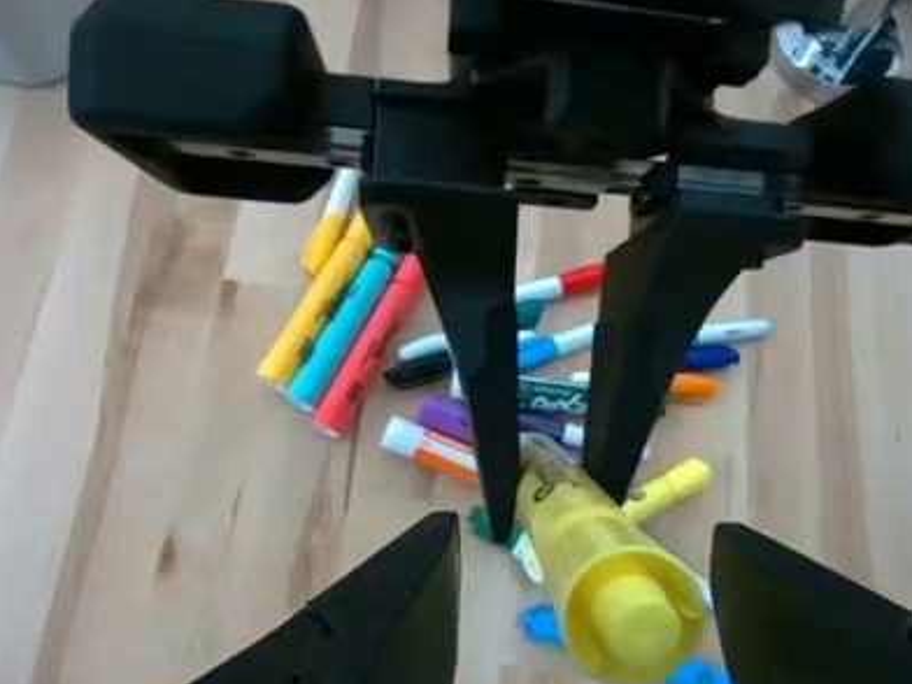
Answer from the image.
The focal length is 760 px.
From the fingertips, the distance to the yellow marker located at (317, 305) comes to 330 mm.
